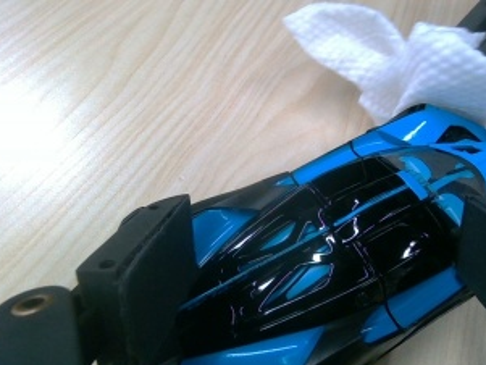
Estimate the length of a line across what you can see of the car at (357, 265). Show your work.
Real size ≈ 5.6 cm
Opposite edges: (312, 162), (394, 346)
Apparent size = √((394 − 312)² + (346 − 162)²) = 201 px
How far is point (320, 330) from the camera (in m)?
0.080
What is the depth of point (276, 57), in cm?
19.5
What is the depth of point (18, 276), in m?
0.124
